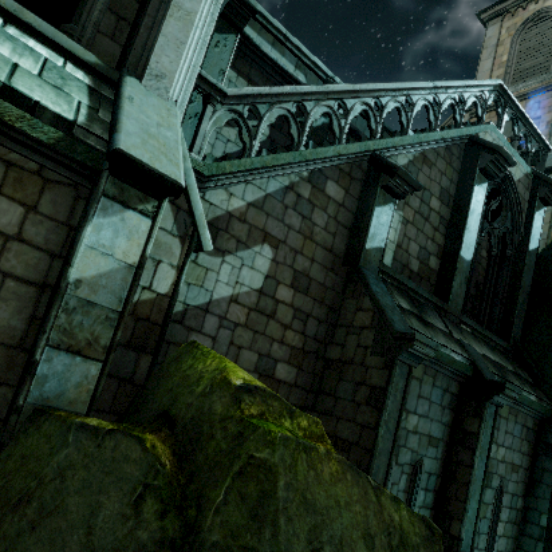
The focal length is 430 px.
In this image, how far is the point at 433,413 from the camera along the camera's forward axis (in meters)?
8.80

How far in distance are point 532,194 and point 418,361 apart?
8779 millimetres

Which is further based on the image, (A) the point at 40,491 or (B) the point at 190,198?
(B) the point at 190,198

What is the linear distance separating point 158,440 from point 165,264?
267cm

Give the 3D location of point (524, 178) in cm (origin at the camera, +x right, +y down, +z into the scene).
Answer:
(693, -268, 1349)

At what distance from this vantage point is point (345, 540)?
2.86m

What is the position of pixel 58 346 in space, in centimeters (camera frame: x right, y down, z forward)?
(-202, 65, 370)

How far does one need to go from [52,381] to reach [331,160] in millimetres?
6556

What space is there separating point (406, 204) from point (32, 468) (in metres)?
9.14

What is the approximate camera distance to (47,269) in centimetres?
399

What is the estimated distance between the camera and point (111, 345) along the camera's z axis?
400cm

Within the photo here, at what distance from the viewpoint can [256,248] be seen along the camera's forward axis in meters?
7.42

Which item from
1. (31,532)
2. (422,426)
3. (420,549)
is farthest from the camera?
(422,426)

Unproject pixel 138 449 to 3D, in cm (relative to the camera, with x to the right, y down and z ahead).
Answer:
(-102, 128, 297)

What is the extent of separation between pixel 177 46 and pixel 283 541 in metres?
5.52

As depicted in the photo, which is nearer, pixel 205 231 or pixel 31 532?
pixel 31 532

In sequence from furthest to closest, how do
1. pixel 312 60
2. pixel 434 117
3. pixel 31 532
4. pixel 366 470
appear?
pixel 312 60
pixel 434 117
pixel 366 470
pixel 31 532

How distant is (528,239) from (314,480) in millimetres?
12371

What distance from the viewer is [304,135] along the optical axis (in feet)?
26.7

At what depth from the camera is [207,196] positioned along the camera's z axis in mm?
6845

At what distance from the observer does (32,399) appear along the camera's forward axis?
353 centimetres

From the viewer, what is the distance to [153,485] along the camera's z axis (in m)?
2.84
